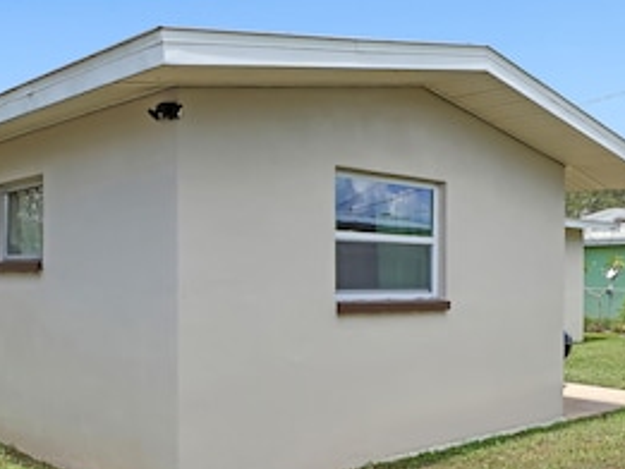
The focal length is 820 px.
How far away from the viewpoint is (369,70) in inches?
233

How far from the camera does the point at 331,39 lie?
5.52 metres

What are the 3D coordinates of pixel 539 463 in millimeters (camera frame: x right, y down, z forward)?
(1810, 1857, 6819)

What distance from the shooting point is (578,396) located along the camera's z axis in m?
11.0

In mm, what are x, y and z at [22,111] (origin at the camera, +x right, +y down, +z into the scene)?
(-2136, -907, 5872)

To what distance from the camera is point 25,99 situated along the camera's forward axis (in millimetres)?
5836

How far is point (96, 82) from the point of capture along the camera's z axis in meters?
5.18

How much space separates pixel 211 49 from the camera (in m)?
4.86

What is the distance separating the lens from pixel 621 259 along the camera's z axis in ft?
83.4

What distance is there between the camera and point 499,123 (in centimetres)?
810

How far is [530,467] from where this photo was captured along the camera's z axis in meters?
6.64
